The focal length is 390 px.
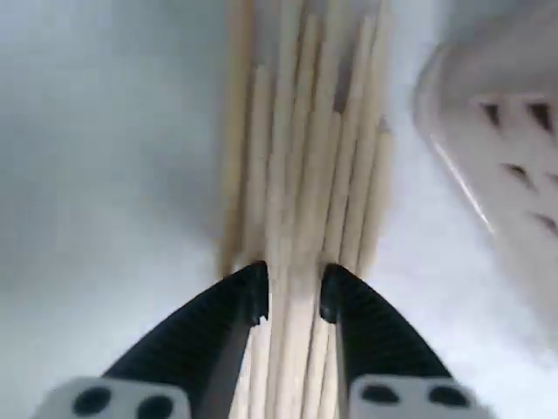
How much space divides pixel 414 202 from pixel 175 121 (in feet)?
0.288

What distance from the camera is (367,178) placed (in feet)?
0.456

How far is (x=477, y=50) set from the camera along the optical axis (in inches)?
4.78

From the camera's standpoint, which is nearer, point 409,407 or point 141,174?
point 409,407

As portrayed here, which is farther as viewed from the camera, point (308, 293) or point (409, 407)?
point (308, 293)

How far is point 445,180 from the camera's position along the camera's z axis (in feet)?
0.463

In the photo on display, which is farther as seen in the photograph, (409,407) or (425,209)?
(425,209)

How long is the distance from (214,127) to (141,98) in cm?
2.4

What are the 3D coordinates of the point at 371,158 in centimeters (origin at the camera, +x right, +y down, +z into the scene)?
(2.9, -1.8, 13.7)

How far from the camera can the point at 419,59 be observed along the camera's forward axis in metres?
0.128

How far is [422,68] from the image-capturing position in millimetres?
130

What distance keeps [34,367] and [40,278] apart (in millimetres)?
37

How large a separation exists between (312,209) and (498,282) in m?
0.079

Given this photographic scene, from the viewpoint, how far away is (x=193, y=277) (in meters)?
0.146

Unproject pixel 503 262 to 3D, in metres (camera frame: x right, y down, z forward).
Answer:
(0.082, 0.020, 0.150)

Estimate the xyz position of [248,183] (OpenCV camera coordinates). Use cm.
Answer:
(-1.4, -0.9, 13.8)

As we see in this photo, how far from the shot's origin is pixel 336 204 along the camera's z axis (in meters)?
0.141

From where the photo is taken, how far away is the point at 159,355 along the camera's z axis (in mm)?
91

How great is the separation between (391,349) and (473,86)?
8.3 cm

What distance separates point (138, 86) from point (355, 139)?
0.073 metres

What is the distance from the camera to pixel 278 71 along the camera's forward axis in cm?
12.8
